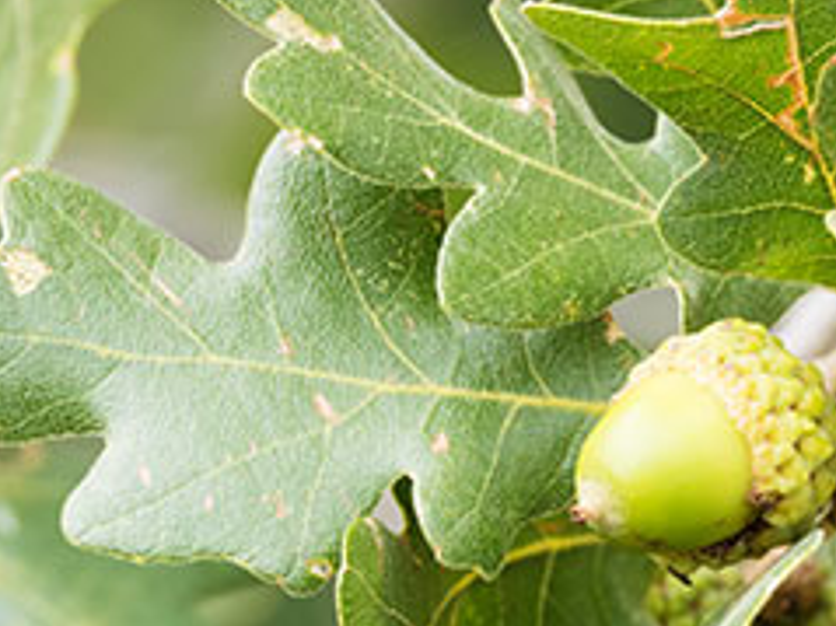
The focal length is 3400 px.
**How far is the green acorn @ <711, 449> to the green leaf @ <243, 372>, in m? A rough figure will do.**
0.04 m

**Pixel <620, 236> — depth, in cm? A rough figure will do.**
27 cm

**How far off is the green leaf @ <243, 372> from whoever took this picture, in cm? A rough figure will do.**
27 cm

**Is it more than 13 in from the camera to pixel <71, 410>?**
no

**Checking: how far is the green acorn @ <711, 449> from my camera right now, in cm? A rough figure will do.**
25 cm

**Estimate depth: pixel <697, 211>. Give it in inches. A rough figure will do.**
10 in

